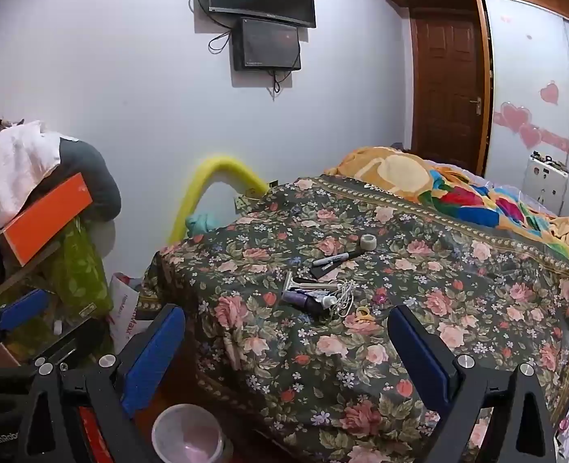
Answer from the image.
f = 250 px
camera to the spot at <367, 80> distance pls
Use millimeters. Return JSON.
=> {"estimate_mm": 1797}
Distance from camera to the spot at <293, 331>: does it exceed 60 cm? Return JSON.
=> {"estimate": false}
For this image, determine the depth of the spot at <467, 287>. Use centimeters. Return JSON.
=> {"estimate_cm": 39.9}
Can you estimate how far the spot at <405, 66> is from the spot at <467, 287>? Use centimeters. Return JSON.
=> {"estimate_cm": 286.0}
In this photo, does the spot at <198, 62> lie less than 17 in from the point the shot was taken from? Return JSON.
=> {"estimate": false}
